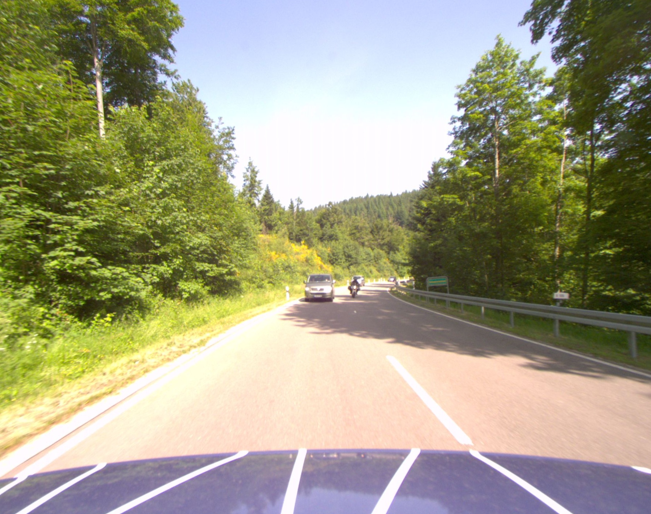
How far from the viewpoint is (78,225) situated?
848 centimetres

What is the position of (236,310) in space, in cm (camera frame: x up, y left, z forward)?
(-287, 482, 1749)

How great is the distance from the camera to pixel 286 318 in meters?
13.7

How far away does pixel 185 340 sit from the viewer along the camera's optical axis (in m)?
8.99

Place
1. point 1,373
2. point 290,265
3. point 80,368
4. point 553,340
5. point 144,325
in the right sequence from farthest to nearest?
point 290,265 → point 144,325 → point 553,340 → point 80,368 → point 1,373

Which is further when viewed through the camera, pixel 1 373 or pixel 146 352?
pixel 146 352

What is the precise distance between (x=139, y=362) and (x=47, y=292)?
437 centimetres

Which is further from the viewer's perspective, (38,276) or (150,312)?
(150,312)

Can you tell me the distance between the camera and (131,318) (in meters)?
10.5

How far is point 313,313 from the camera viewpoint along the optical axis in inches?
617

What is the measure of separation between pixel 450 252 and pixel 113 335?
23391mm

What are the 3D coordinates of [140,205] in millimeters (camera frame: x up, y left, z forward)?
(1788, 6550, 11507)

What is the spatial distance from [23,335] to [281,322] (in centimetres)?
773

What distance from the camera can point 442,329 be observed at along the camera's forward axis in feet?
35.1

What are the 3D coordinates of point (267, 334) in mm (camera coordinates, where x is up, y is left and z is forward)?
(-2347, 1780, 9820)

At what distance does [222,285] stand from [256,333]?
976 centimetres

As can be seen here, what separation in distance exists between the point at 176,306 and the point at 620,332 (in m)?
13.5

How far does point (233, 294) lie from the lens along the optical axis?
2050cm

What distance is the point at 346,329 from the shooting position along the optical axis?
34.7 ft

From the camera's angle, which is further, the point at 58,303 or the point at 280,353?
the point at 58,303

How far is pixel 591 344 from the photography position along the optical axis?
368 inches

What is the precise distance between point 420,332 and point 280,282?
2764 cm

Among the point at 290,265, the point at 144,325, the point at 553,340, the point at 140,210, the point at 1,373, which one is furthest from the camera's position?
the point at 290,265
